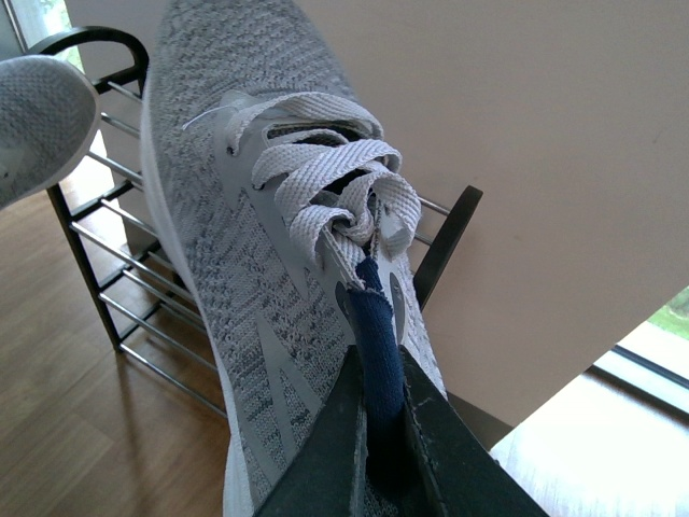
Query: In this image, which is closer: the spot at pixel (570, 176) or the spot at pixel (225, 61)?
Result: The spot at pixel (225, 61), by the look of it.
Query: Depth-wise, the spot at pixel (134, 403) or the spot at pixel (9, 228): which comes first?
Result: The spot at pixel (134, 403) is the nearer one.
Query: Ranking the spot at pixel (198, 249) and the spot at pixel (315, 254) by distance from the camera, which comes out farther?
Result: The spot at pixel (198, 249), it's more distant.
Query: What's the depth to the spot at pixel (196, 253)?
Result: Around 0.133 meters.
